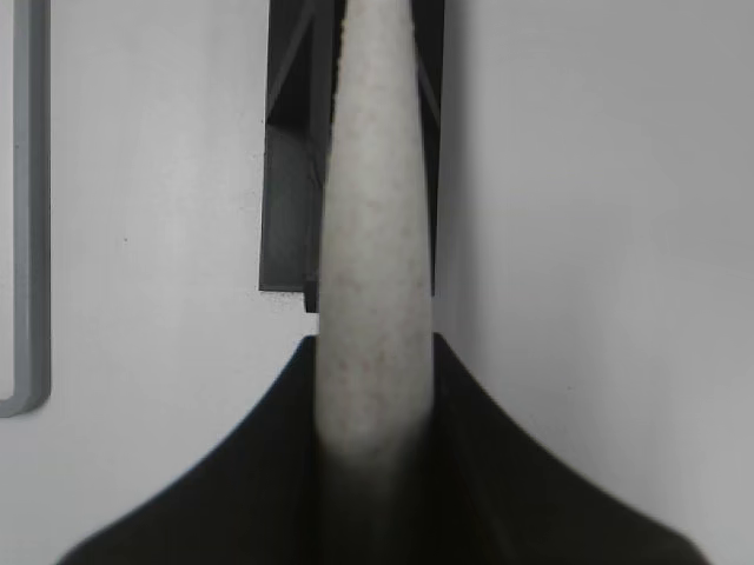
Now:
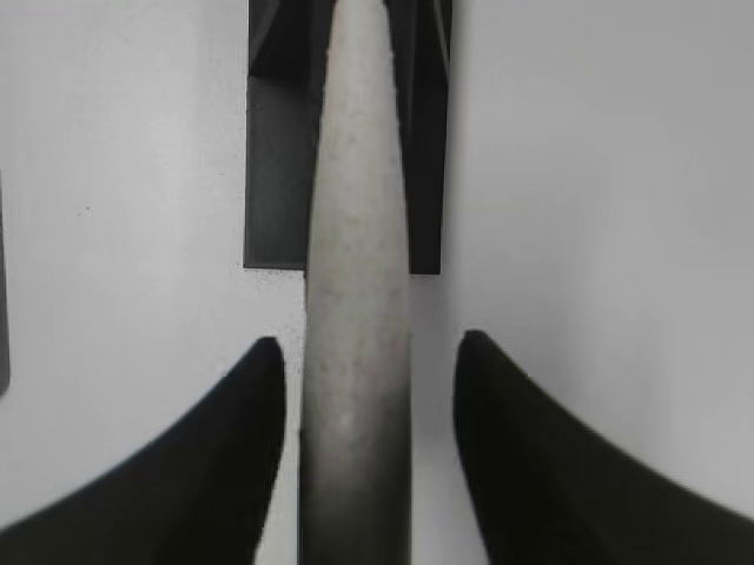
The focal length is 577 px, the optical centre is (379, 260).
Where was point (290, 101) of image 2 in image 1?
[301, 145]
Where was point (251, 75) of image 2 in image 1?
[268, 124]
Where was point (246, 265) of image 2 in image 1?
[262, 288]
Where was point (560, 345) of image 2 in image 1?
[547, 362]
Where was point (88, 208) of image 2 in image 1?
[126, 239]
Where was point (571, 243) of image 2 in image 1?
[554, 268]
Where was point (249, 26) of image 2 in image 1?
[267, 83]
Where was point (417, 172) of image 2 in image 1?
hidden
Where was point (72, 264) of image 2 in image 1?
[109, 287]
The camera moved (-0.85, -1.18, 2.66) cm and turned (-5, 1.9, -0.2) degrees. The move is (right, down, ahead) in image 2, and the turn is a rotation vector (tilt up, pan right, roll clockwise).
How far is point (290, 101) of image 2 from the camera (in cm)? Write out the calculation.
Match in image 1: (301, 145)
Lens distortion: small
With the camera's turn undone = (301, 145) rotated by (5, -1.9, 0.2) degrees = (280, 91)
Parallax in x = 280 - 290 = -10 px
Pixels from centre = 280 - 379 = -99 px
Depth = (focal length * move right - pixels from centre * move ahead) / parallax = (577 * (-0.85) - (-99) * 2.66) / (-10) = (-490.45 - (-263.34)) / (-10) = -227.11 / (-10) = 22.7 cm
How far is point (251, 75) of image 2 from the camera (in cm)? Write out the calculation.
Match in image 1: (268, 124)
Lens distortion: small
With the camera's turn undone = (268, 124) rotated by (5, -1.9, 0.2) degrees = (246, 68)
Parallax in y = 68 - 75 = -7 px, too small to triangulate
Depth by eye ~ 21.9 cm
